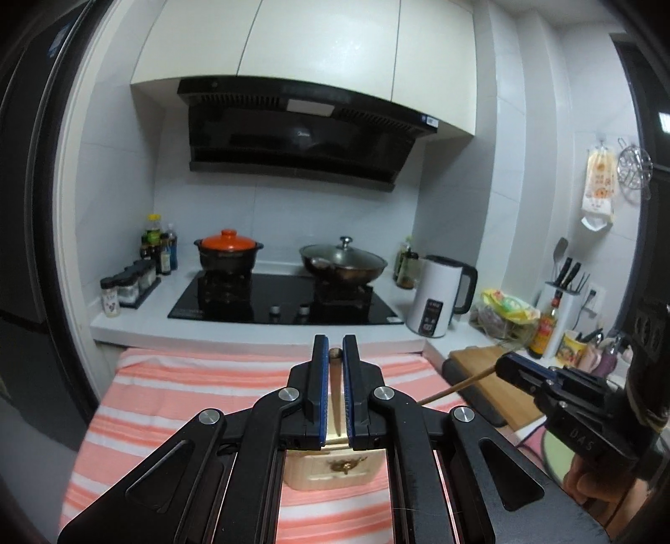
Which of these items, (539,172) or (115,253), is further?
(539,172)

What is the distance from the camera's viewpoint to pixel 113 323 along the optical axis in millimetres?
532

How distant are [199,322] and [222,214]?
56.9 centimetres

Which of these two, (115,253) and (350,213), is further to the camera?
(350,213)

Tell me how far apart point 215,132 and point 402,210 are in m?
0.931

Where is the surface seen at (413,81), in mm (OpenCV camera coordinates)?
(285, -684, 683)

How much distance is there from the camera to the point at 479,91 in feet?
2.368

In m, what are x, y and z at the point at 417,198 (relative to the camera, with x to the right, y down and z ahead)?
(0.434, -0.405, 1.236)

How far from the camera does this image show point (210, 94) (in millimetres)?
587

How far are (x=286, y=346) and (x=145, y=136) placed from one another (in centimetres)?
94.7

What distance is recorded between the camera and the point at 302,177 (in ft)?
3.436

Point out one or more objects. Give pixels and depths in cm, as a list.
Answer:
- striped cloth (189, 389): 47.6 cm
- cream box (331, 473): 30.1 cm

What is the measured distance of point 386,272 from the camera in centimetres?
133.3

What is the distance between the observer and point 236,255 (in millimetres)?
792

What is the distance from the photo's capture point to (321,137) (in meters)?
0.876

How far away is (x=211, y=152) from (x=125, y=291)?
61.5 cm

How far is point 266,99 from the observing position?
26.17 inches

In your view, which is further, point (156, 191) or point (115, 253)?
point (156, 191)
